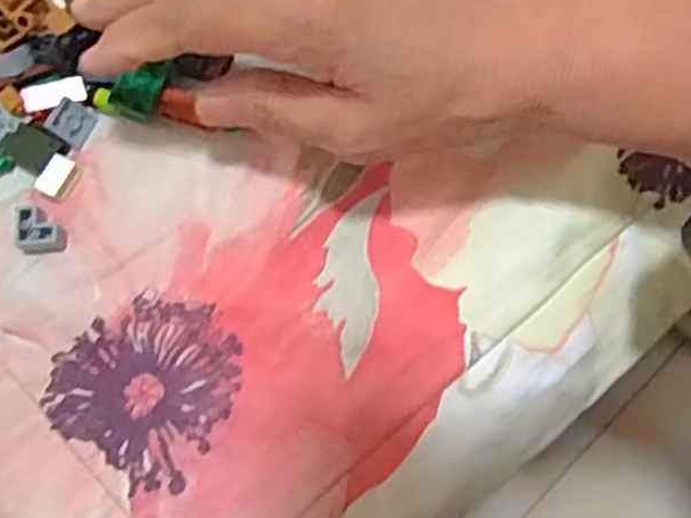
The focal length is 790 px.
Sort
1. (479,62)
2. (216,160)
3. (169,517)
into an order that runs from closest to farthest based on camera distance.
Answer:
(479,62) < (169,517) < (216,160)

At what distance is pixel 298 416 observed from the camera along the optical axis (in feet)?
0.95

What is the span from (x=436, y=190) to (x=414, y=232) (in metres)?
0.02

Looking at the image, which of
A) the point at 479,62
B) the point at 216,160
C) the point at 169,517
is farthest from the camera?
the point at 216,160

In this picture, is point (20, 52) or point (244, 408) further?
point (20, 52)

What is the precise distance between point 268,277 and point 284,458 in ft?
0.22

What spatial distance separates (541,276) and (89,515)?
0.622 ft

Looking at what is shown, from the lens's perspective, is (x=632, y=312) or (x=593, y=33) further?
(x=632, y=312)

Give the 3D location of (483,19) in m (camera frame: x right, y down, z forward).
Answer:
(0.044, -0.076, 0.249)

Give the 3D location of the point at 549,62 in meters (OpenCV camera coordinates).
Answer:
(0.064, -0.062, 0.246)

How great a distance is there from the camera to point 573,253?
0.31 m

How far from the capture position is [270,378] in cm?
29.6

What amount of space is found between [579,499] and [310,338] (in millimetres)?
531

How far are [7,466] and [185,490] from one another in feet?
0.22

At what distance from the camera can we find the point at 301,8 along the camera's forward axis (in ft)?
0.78

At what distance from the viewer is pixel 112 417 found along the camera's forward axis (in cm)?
29.6

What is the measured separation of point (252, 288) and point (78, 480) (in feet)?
0.30

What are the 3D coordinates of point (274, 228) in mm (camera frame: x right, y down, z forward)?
(-28, -12, 307)

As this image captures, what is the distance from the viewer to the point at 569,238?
310 mm

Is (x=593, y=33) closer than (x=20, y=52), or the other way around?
(x=593, y=33)

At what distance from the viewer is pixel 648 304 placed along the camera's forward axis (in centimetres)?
32.3

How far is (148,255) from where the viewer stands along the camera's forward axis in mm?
310

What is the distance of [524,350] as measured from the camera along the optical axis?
30.4cm
